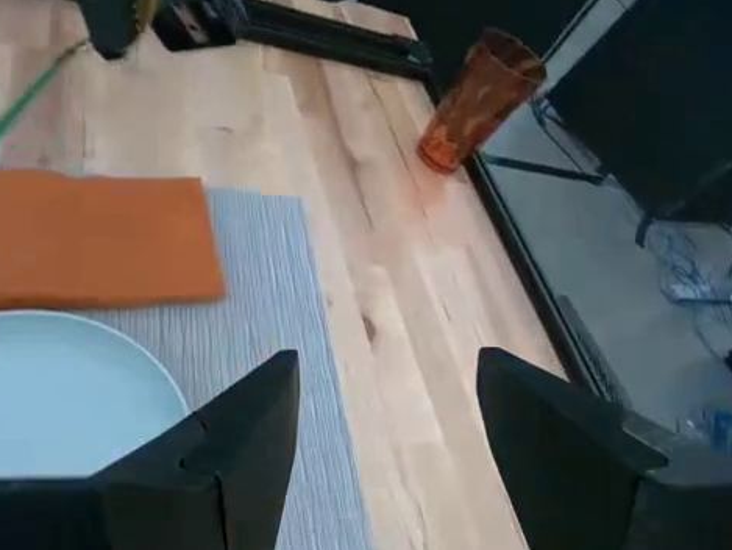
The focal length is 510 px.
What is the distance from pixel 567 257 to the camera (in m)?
2.283

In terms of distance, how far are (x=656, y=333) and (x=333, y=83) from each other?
2.099 m

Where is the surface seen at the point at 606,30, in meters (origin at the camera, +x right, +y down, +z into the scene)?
(1.302, -1.329, 2.811)

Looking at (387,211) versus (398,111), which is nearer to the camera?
(387,211)

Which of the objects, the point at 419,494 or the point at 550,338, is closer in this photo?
the point at 419,494

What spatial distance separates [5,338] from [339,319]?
0.830ft

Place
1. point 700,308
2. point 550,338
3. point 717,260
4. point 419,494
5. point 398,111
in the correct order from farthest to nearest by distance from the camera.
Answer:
point 717,260 > point 700,308 > point 398,111 > point 550,338 > point 419,494

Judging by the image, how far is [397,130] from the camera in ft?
2.218

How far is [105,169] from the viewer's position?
1.415ft

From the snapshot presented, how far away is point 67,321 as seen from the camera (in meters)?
0.330

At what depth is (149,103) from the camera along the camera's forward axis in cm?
50.2

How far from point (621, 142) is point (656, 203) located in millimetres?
382

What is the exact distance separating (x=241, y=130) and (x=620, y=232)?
254.7 centimetres

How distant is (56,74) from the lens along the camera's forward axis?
0.469 metres

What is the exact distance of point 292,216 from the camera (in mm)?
500

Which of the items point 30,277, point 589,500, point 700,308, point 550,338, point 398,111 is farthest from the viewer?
point 700,308

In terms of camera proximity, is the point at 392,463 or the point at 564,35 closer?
the point at 392,463

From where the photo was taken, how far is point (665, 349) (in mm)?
2201

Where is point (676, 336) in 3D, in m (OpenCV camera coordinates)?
(1.369, 0.273, 2.296)

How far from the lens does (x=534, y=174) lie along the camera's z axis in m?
2.607

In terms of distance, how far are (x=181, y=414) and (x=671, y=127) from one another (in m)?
3.000

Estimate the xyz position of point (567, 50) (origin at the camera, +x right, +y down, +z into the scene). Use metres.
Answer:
(1.169, -1.306, 3.006)

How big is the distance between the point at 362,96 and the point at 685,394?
6.649 ft
